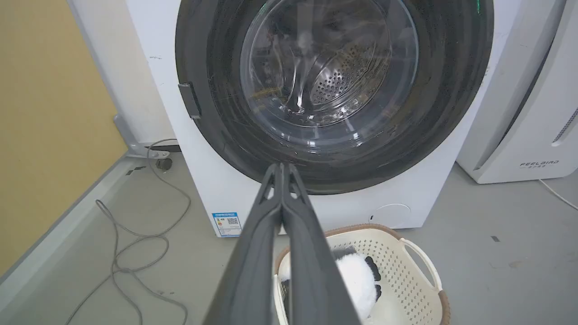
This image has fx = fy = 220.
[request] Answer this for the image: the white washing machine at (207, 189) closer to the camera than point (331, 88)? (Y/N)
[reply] N
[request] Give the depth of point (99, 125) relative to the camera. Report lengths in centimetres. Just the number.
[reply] 85.3
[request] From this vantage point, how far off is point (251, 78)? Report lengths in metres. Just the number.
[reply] 0.402
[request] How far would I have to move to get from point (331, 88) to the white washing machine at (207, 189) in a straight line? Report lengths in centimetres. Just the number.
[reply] 36.8
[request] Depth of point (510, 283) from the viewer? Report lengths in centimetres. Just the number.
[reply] 51.0
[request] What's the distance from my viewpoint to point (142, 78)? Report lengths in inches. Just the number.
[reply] 34.5
